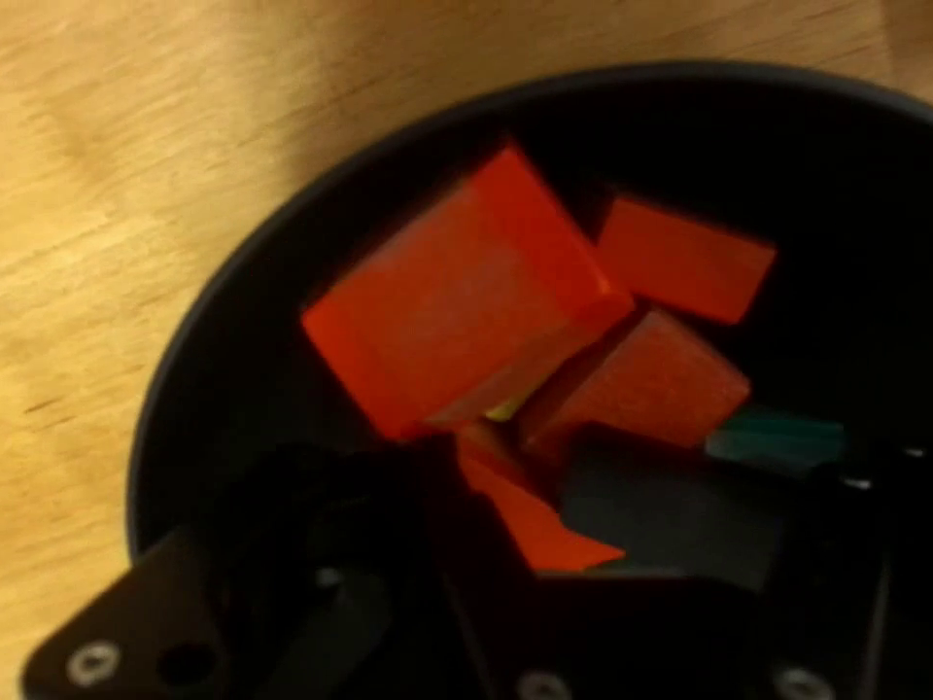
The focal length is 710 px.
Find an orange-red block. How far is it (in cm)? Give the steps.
Position in the image: (682, 261)
Opposite edges: (600, 235), (758, 288)
Apparent size = √((758 − 600)² + (288 − 235)²) = 167 px
Actual size ≈ 3.3 cm
Depth = focal length × actual size ÷ apparent size = 710 × 3.3 ÷ 167 = 14.0 cm
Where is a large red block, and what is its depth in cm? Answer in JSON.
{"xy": [656, 387], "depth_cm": 13.8}
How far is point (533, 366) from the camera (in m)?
0.131
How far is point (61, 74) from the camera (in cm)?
16.3
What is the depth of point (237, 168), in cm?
16.8
